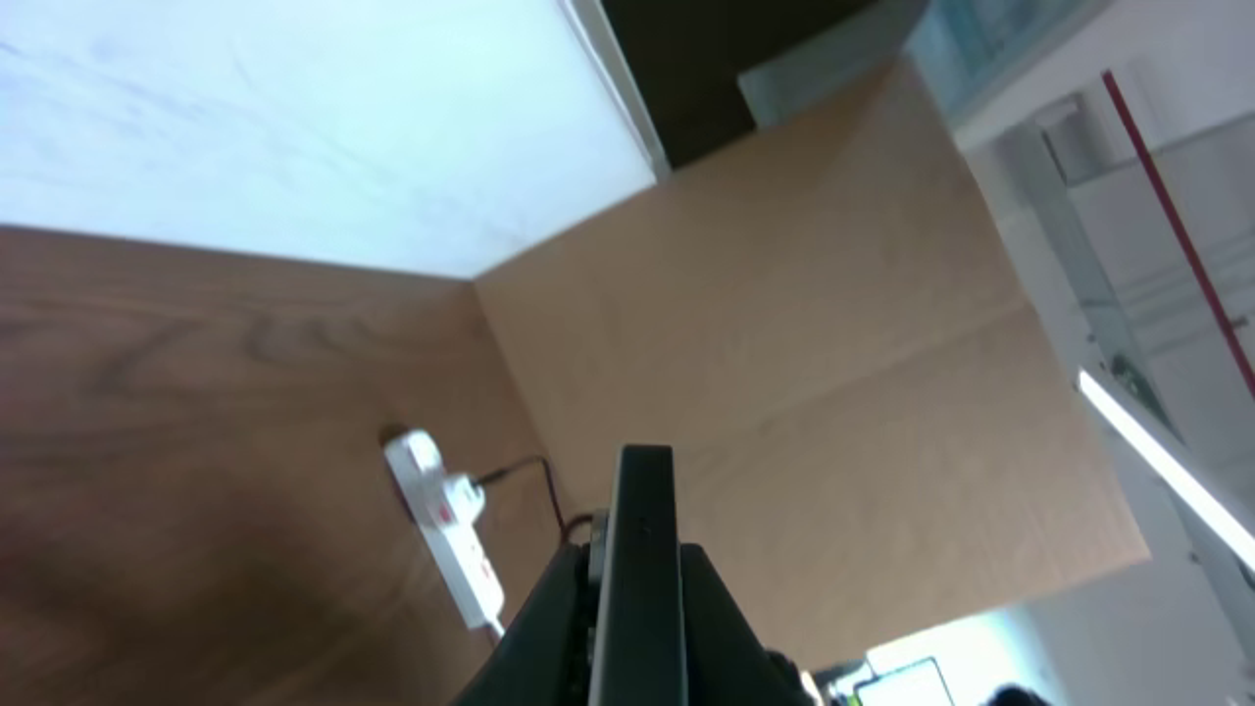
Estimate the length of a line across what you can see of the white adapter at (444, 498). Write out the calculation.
True size ≈ 20.8 cm
Endpoints: (410, 432), (501, 608)
Apparent size = √((501 - 410)² + (608 - 432)²) = 198 px
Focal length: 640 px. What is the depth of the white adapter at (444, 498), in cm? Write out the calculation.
Distance from the camera = focal length × true size / apparent size = 640 × 20.8 / 198 = 67.2 cm
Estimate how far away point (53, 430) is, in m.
0.356
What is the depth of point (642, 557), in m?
0.084
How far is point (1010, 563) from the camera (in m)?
0.943
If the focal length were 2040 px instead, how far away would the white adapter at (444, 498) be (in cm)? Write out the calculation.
Distance from the camera = focal length × true size / apparent size = 2040 × 20.8 / 198 = 214.3 cm
